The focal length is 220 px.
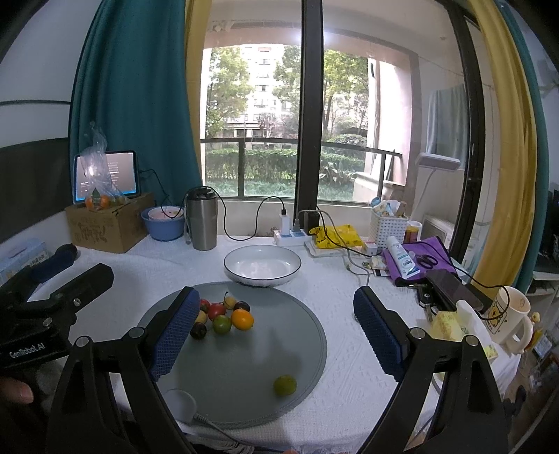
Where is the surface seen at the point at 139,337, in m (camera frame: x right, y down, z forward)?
(-0.054, 0.043, 0.064)

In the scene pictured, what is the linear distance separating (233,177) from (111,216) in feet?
5.573

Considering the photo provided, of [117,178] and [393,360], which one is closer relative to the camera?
[393,360]

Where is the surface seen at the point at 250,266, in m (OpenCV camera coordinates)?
(-0.061, 0.093, 0.510)

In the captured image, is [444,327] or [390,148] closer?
[444,327]

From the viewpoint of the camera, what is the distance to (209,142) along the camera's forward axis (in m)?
1.938

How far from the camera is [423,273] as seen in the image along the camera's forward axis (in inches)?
16.55

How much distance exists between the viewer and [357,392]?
0.680 ft

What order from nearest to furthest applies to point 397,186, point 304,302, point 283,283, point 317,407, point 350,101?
1. point 317,407
2. point 304,302
3. point 283,283
4. point 350,101
5. point 397,186

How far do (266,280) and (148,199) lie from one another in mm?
515

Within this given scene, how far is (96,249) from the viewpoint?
0.496 m

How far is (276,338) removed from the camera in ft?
1.010

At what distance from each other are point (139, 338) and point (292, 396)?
0.761ft

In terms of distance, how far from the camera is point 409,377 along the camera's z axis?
0.150ft

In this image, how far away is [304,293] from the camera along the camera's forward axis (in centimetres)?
42.3

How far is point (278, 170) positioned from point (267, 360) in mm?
1978

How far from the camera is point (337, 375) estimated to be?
0.238 metres
